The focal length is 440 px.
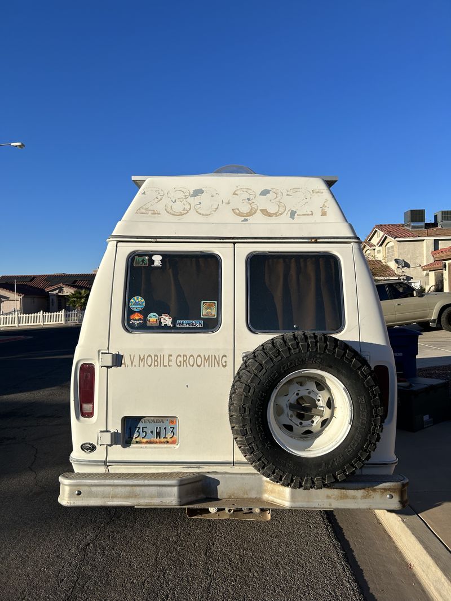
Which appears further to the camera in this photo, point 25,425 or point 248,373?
point 25,425

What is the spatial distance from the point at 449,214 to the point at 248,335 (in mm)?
35408

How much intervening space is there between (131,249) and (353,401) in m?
1.87

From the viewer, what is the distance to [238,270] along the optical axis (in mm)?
3186

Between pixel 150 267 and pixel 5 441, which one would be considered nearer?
pixel 150 267

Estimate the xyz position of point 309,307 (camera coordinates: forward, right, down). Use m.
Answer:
(3.20, 0.61, 0.05)

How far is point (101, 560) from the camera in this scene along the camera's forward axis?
10.3 ft

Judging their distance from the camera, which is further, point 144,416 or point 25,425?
point 25,425

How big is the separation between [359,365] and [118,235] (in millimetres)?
1922

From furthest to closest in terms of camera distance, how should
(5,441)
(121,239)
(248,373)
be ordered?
(5,441) > (121,239) > (248,373)

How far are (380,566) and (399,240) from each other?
27700mm

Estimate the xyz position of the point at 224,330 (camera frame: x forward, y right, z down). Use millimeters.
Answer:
(3084, -10, 212)

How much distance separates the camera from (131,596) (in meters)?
2.74

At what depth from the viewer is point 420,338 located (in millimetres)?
14531

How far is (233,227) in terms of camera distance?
3266 millimetres

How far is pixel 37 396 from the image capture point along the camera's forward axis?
8.69 metres

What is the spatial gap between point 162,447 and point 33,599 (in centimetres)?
118

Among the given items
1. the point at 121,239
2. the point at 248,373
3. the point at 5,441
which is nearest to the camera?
the point at 248,373

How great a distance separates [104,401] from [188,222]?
1.44 metres

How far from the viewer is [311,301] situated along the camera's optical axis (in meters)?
3.20

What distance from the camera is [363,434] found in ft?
8.88

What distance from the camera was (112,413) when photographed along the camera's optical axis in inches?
119

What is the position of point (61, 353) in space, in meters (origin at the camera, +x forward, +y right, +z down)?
(15.74, -5.94, 1.92)
